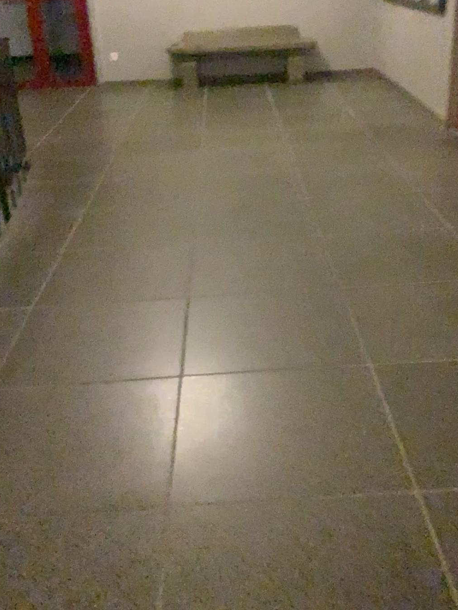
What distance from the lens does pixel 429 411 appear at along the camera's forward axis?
7.60 feet

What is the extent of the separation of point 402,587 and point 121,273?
7.12ft

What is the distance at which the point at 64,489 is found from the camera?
210 cm

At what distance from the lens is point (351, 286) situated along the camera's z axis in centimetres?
320

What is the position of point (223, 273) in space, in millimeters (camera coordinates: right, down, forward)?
(-25, -152, 3421)

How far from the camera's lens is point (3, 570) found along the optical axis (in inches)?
72.7

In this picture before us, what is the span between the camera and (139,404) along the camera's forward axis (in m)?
2.46

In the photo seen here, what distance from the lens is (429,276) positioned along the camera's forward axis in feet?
10.6

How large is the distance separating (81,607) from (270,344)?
129 cm

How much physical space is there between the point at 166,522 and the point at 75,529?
0.79ft

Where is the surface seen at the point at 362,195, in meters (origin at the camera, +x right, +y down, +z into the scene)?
(0.82, -0.67, 4.36)

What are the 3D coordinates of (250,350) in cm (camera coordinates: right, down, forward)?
(8, 17, 274)

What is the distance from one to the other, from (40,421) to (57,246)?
1.65m

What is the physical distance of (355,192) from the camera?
4.43m

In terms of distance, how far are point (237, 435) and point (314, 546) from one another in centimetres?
51

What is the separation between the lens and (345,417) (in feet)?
7.61

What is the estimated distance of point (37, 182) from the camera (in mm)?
4921
